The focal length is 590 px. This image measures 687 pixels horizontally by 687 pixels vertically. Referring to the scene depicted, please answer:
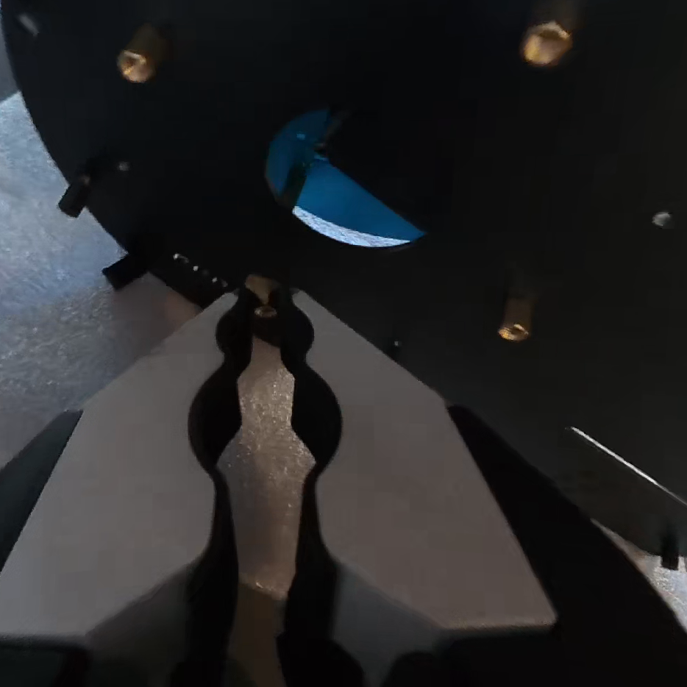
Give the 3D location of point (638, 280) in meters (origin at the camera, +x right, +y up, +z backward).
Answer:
(0.059, 0.013, -0.130)

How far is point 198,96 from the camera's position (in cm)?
11.7

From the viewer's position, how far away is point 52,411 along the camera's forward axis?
5.39 inches

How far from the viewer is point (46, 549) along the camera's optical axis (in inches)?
2.70

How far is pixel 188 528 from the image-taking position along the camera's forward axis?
0.240 feet

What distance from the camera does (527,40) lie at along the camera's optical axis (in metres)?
0.093

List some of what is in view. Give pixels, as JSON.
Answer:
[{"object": "short brass standoff", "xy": [263, 306]}]

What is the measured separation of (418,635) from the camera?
6.6 centimetres

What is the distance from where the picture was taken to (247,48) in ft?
0.348

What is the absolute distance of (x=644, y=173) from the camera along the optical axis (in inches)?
4.28

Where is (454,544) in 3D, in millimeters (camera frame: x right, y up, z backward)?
(13, -25, -75)
